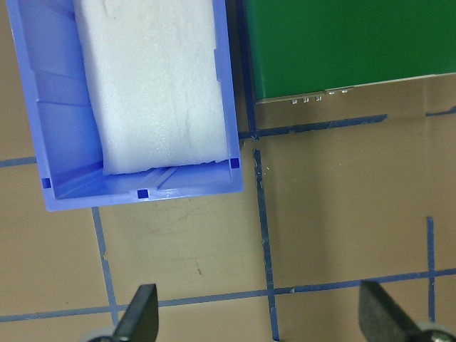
L/R of the white foam w.r.t. gripper: left
forward reach from the fingertips to the white foam: 253 millimeters
Cam view up-or-down from the tool axis for the white foam: up
